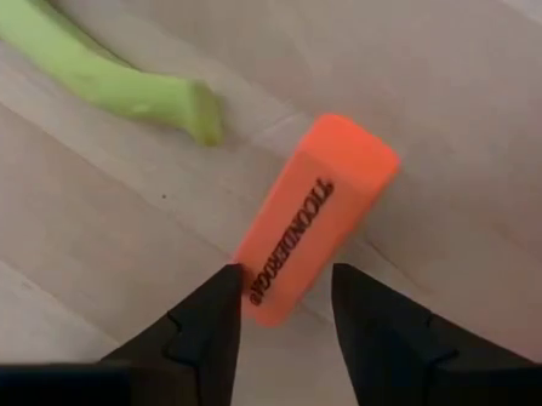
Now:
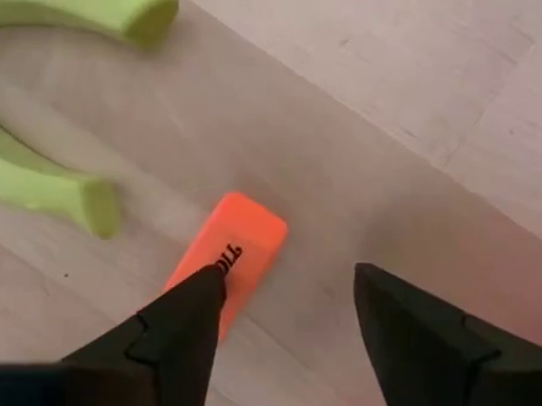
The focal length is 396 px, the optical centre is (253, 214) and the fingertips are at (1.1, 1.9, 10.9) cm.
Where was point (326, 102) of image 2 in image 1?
out of view
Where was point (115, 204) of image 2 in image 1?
[219, 109]
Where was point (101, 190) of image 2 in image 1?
[206, 91]
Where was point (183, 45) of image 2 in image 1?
out of view
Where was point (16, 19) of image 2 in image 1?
out of view
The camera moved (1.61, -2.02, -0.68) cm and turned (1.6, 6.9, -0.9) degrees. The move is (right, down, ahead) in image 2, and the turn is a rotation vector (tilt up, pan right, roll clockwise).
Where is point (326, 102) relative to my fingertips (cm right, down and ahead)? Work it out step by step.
Same point in image 1: out of view, so can't triangulate
Depth by eye ≈ 10.2 cm
Right of the camera = (x − centre x) × depth ÷ focal length = (326 − 253) × 10.2 ÷ 396 = 1.9 cm
Down from the camera = (y − centre y) × depth ÷ focal length = (102 − 214) × 10.2 ÷ 396 = -2.9 cm
Offset = (right, down, depth) − fingertips = (1.9, -2.9, 10.2) − (1.1, 1.9, 10.9) = (0.8, -4.8, -0.7) cm
Is that point where the fingertips would close? no
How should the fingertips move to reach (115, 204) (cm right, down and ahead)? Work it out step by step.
Same point in image 1: (219, 109)
Lens distortion: small
Corrected for the turn = (219, 109) rotated by (-1.6, -6.9, 0.9) degrees = (172, 118)
Parallax in y = 118 − 204 = -86 px
Pixels from centre = 118 − 214 = -96 px
Depth = (focal length × move down − pixels from centre × move ahead) ÷ parallax = (396 × (-2.02) − (-96) × (-0.68)) ÷ (-86) = (-799.92 − 65.28) ÷ (-86) = -865.2 ÷ (-86) = 10.1 cm
Right of the camera = (x − centre x) × depth ÷ focal length = (115 − 253) × 10.1 ÷ 396 = -3.5 cm
Down from the camera = (y − centre y) × depth ÷ focal length = (204 − 214) × 10.1 ÷ 396 = -0.3 cm
Offset = (right, down, depth) − fingertips = (-3.5, -0.3, 10.1) − (1.1, 1.9, 10.9) = (-4.6, -2.2, -0.8) cm
Is that point where the fingertips would close? no
